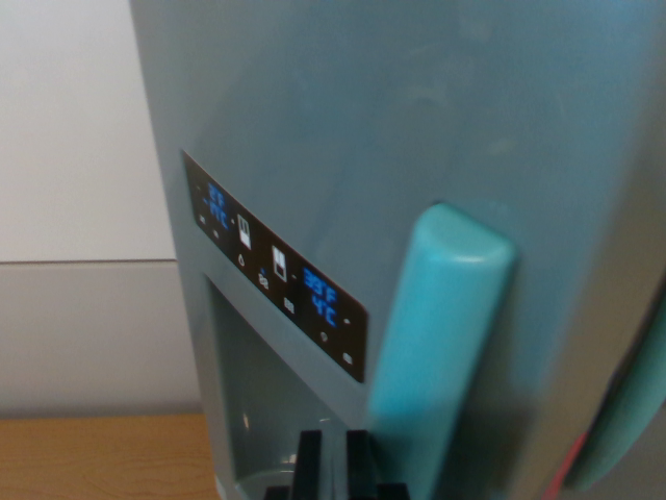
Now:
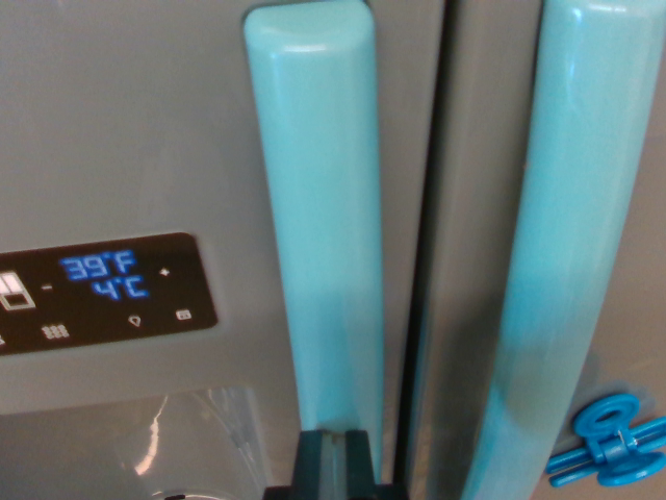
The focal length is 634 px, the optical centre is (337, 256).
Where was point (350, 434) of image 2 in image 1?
on the gripper
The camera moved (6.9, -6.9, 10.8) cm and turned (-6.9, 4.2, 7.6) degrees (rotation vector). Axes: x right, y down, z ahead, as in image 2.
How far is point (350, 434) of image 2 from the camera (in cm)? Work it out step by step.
Match in image 1: it moves with the camera, so can't triangulate
Depth ≈ 14.6 cm
